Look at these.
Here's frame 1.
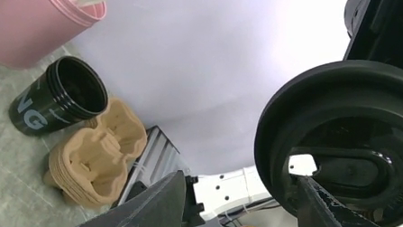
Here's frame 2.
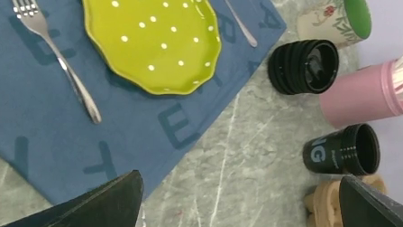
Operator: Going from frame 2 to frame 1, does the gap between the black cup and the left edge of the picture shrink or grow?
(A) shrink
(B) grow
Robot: A
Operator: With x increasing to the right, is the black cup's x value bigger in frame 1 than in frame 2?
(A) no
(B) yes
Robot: A
